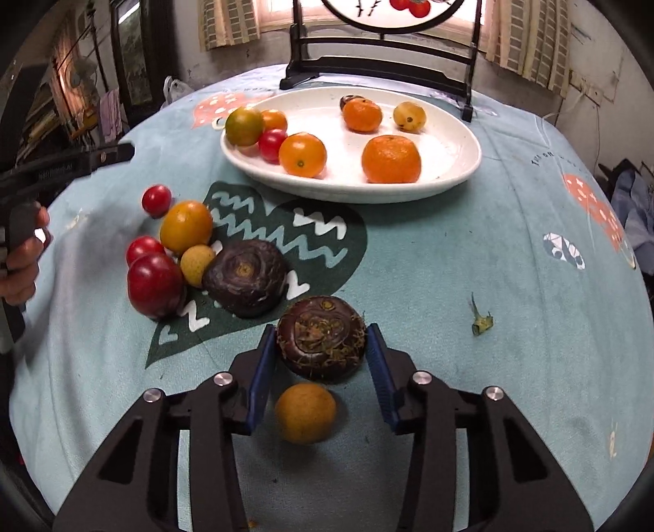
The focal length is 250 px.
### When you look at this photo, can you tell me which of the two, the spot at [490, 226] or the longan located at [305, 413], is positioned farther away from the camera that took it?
The spot at [490, 226] is farther.

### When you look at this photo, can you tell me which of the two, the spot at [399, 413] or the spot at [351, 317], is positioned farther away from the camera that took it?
The spot at [351, 317] is farther.

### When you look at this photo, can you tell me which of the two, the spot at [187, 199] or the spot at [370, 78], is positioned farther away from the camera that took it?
The spot at [370, 78] is farther.

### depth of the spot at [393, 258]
15.4 centimetres or so.

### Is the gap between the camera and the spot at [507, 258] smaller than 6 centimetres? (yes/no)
no

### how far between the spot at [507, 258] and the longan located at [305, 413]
Somewhere around 16.5 centimetres.

